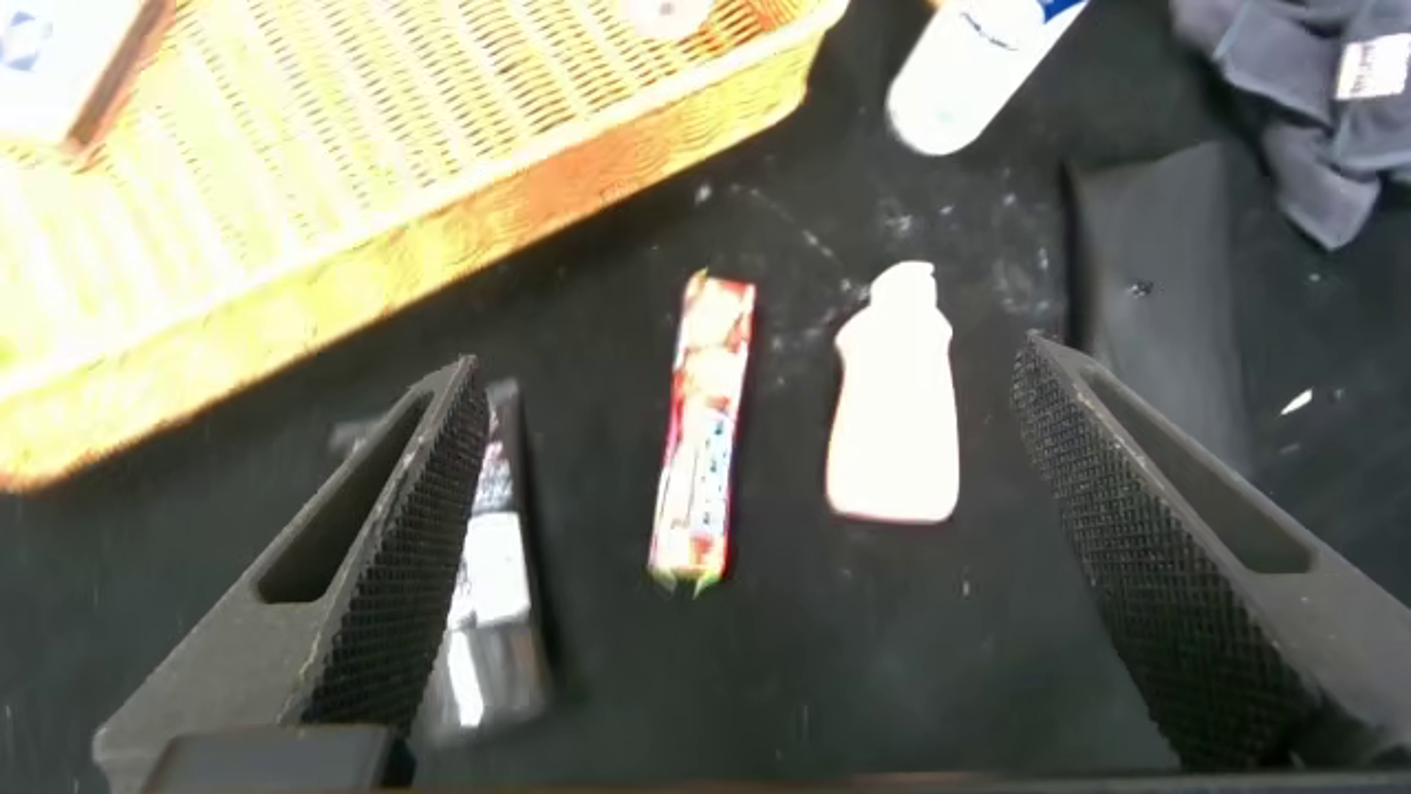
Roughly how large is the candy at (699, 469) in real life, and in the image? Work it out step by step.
Physical size: about 13.2 cm
Edges: (685, 581), (725, 280)
Size in pixels = sqrt((725 - 685)^2 + (581 - 280)^2) = 304 px
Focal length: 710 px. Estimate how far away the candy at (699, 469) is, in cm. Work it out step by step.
Distance from the camera = focal length * physical size / size in pixels = 710 * 13.2 / 304 = 30.8 cm
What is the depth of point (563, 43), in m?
0.351
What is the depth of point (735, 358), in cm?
30.9
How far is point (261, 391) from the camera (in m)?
0.296
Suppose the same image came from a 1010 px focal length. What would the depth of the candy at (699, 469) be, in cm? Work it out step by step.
Distance from the camera = focal length * physical size / size in pixels = 1010 * 13.2 / 304 = 43.9 cm
